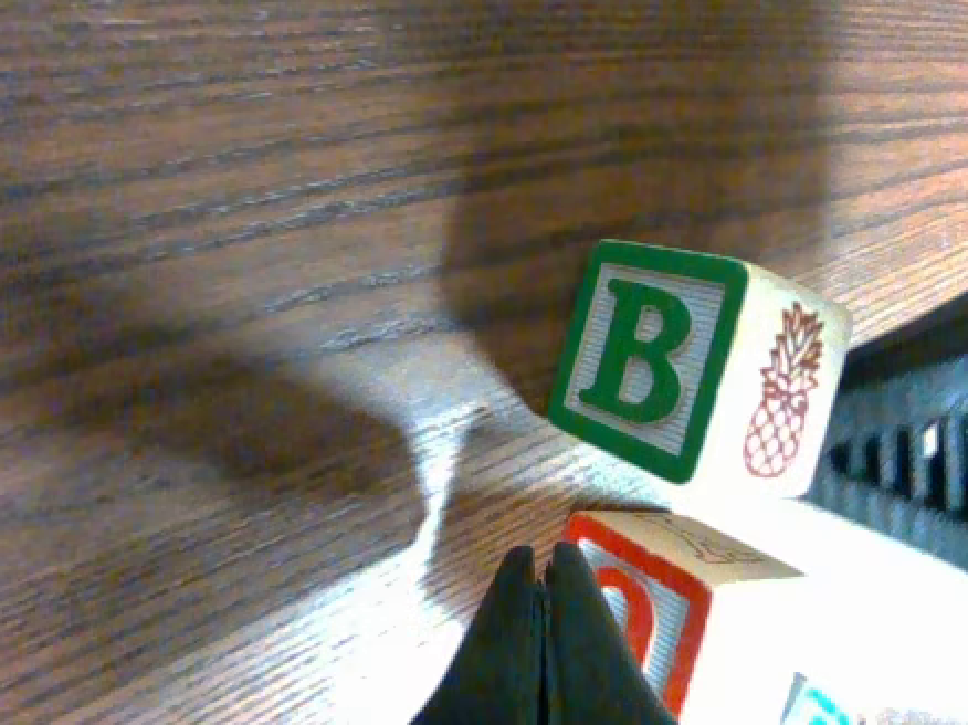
From the viewpoint of this photo, the block at pixel (x=708, y=345) is 3.7 inches away.
The true width of the block at pixel (x=708, y=345) is 1.6 inches.
